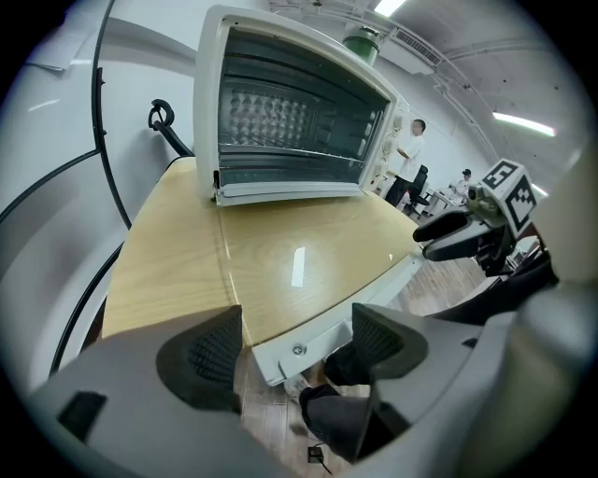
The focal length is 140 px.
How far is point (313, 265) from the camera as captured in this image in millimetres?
161

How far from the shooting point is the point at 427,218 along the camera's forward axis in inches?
122.60

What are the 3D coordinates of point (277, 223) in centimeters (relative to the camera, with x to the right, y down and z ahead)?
(-2.9, -2.0, 20.4)

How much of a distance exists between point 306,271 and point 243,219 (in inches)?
4.57

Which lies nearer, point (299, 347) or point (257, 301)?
point (299, 347)

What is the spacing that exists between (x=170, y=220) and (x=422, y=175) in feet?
14.113

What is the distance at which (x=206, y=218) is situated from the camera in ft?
0.599

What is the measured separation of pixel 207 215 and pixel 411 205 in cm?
432.6

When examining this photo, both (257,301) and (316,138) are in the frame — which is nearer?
(257,301)

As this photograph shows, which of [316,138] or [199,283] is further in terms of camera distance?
[316,138]

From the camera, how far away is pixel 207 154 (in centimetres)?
14.6

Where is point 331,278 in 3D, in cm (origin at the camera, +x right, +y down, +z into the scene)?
(3.8, 4.7, 15.1)

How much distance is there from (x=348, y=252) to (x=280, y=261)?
0.312 ft

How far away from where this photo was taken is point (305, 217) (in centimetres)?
22.8

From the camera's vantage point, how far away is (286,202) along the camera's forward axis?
253mm

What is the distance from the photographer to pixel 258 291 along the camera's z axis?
0.125 m

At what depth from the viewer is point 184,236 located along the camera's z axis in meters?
0.152

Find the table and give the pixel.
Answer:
[158,251]

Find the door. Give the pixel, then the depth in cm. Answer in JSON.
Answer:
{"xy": [294, 117], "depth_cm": 35.5}
